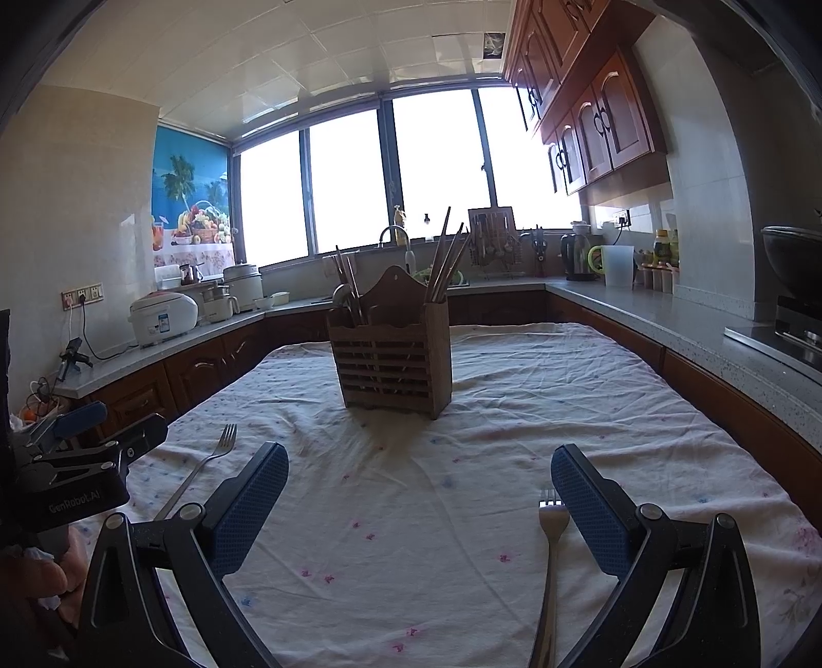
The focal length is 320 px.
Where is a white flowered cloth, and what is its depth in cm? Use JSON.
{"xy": [400, 546], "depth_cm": 19.3}
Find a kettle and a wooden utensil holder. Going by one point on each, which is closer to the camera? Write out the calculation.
Kettle: pixel (575, 246), depth ≈ 128.3 cm
Wooden utensil holder: pixel (386, 365), depth ≈ 38.7 cm
Comparison: 38.7 < 128.3
Answer: wooden utensil holder
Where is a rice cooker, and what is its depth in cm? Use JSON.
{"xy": [161, 316], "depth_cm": 103.0}
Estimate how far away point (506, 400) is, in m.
0.396
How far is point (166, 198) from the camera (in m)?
1.371
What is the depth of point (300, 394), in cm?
49.0
